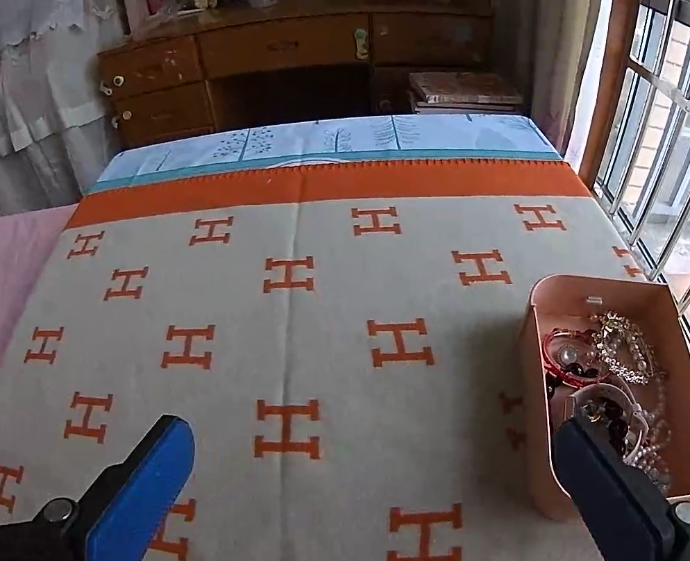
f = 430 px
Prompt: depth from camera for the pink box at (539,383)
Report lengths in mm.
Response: About 245 millimetres from the camera.

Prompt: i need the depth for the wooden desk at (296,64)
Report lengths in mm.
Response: The wooden desk at (296,64) sits about 1111 millimetres away.

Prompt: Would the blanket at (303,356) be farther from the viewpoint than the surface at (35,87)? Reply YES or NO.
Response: NO

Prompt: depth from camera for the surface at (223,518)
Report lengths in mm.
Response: Approximately 239 millimetres.

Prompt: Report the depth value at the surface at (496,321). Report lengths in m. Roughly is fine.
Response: The camera is 0.33 metres from the surface at (496,321).

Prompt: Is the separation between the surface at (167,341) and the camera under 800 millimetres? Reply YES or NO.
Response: YES

